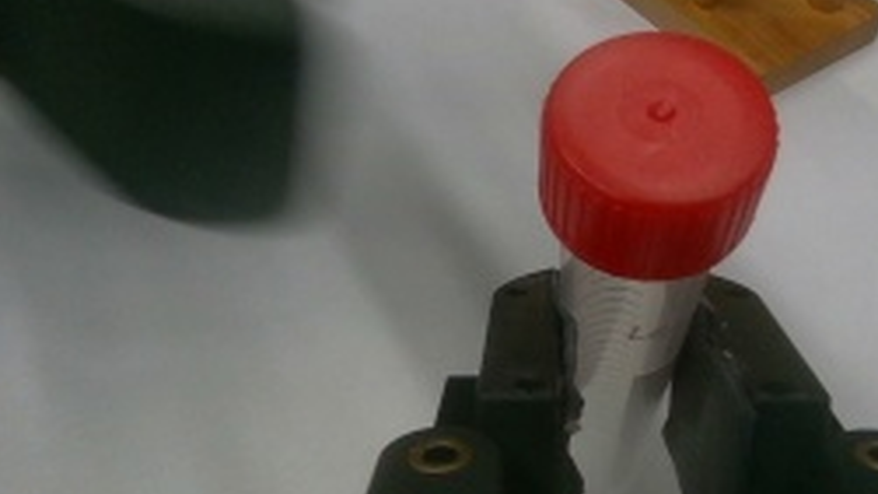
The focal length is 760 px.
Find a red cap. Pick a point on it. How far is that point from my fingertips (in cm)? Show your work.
Where the fingertips would meet: at (604, 341), depth ≈ 11.2 cm
Red cap: at (655, 117), depth ≈ 6.1 cm
Ahead = object depth - fingertip depth = 6.1 - 11.2 = -5.1 cm
Right of the fingertips ≈ 0.0 cm
Down from the fingertips ≈ -2.1 cm
Total distance = sqrt(ahead^2 + right^2 + down^2) = sqrt((-5.1)^2 + 0.0^2 + (-2.1)^2) = 5.5 cm
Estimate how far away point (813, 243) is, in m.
0.250
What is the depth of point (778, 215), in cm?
25.6
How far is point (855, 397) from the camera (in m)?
0.218
